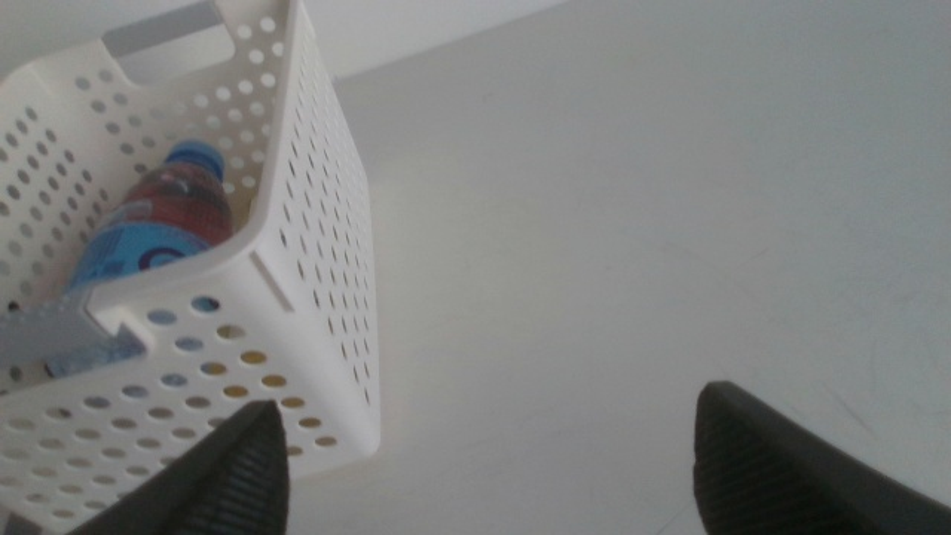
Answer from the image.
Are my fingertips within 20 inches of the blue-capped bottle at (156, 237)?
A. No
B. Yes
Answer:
B.
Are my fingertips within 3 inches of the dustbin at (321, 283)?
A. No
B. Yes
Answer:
A.
